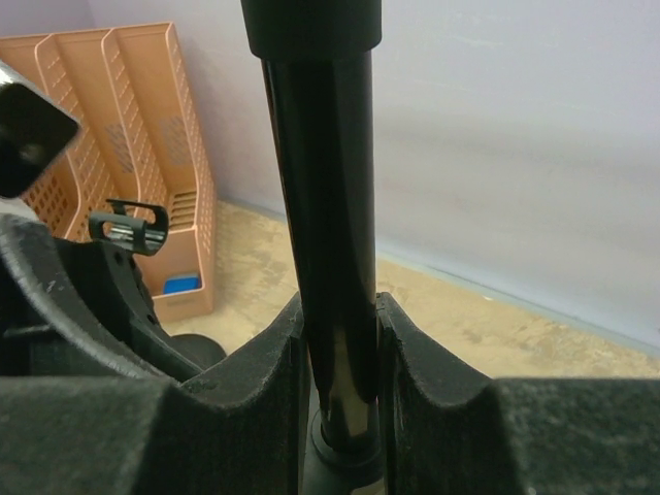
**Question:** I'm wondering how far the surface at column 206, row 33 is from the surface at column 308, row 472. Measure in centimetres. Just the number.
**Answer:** 66.1

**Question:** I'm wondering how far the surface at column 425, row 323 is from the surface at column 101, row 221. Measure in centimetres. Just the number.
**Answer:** 35.7

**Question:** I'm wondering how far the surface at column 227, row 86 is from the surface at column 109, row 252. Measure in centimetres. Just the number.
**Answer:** 54.8

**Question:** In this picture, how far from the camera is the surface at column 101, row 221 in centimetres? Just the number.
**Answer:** 34.0

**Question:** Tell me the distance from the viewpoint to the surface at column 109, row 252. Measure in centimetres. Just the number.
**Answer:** 19.6

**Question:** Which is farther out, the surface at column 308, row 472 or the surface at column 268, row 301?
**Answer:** surface at column 268, row 301

